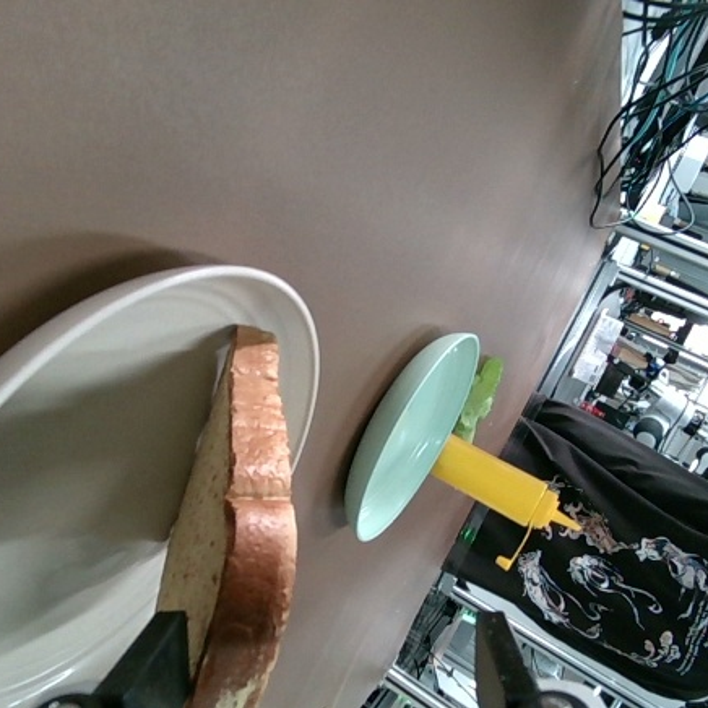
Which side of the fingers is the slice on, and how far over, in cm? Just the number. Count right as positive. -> -2.8
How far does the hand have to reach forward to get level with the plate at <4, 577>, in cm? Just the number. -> 3.4
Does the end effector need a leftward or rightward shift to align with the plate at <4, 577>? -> left
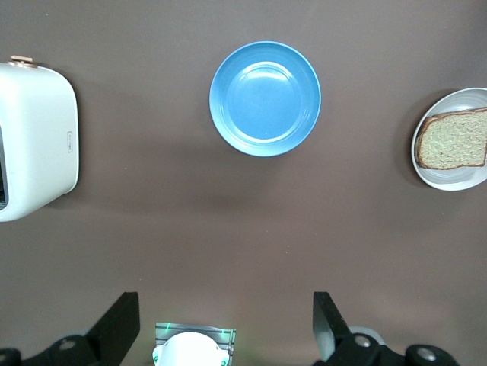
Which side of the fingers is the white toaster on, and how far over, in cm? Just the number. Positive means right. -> -30.4
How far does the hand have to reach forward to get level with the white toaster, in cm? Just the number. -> 28.9
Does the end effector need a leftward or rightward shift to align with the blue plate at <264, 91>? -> right
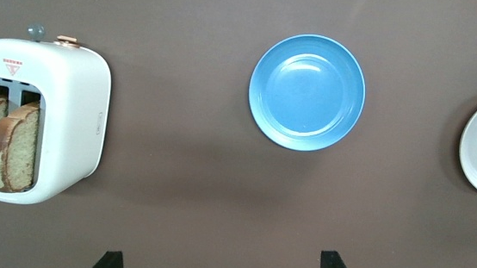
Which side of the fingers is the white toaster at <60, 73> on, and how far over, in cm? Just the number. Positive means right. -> -23.3
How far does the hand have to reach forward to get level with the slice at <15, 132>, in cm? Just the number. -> 23.8
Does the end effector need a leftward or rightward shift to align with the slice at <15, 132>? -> left
